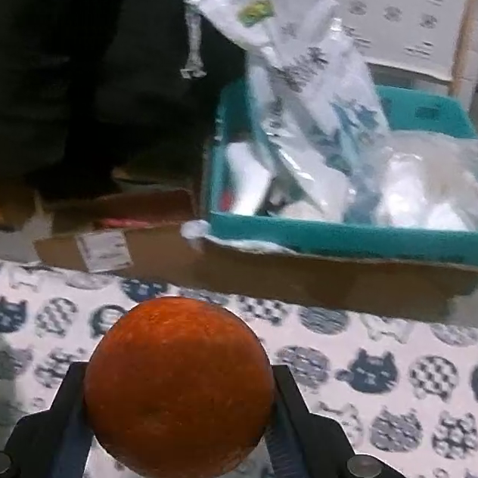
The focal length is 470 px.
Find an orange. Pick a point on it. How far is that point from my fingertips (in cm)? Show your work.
Where the fingertips would meet: pixel (181, 389), depth ~ 12.9 cm
Orange: pixel (178, 384), depth ~ 9.5 cm
Forward = object depth - fingertip depth = 9.5 - 12.9 = -3.4 cm
Right of the fingertips ~ -0.1 cm
Down from the fingertips ~ -1.1 cm
Distance = sqrt(forward**2 + right**2 + down**2) = sqrt((-3.4)**2 + (-0.1)**2 + (-1.1)**2) = 3.6 cm
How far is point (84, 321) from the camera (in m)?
0.356
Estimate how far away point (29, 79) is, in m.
0.512
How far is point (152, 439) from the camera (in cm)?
9.3
